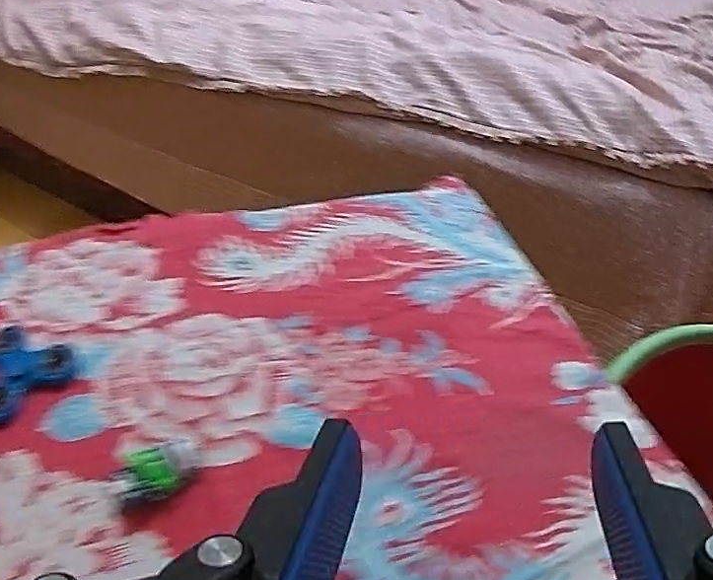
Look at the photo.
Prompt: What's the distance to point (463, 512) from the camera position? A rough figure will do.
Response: The camera is 27 centimeters from point (463, 512).

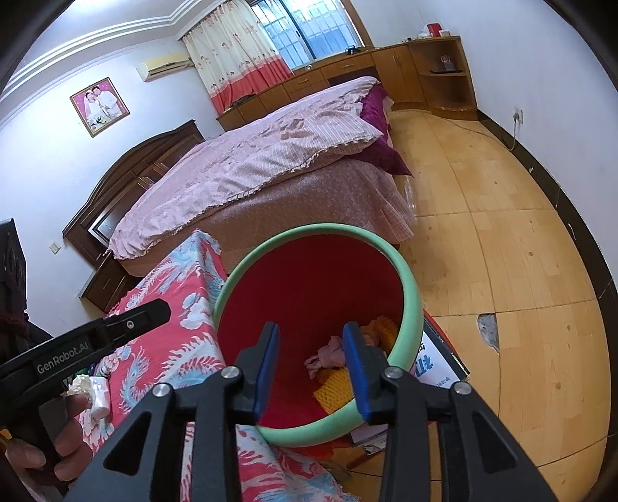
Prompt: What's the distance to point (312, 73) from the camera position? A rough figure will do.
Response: The camera is 208 centimeters from point (312, 73).

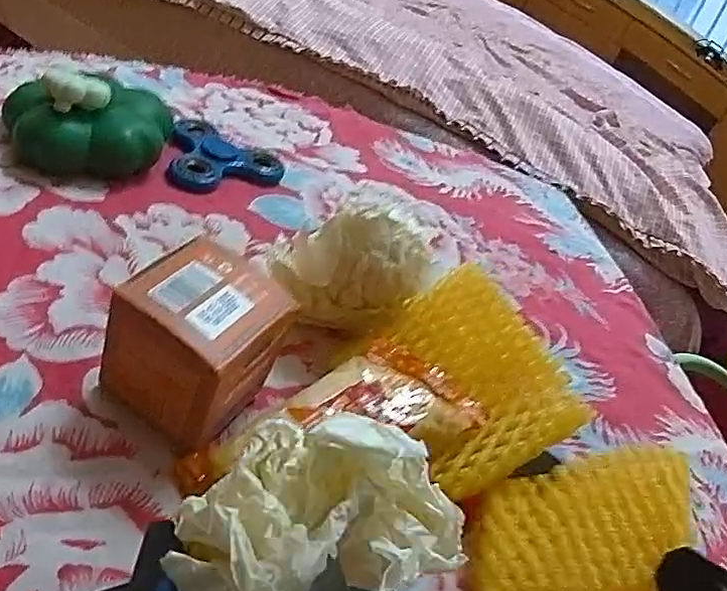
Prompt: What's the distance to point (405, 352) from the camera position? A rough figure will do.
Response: The camera is 24 centimeters from point (405, 352).

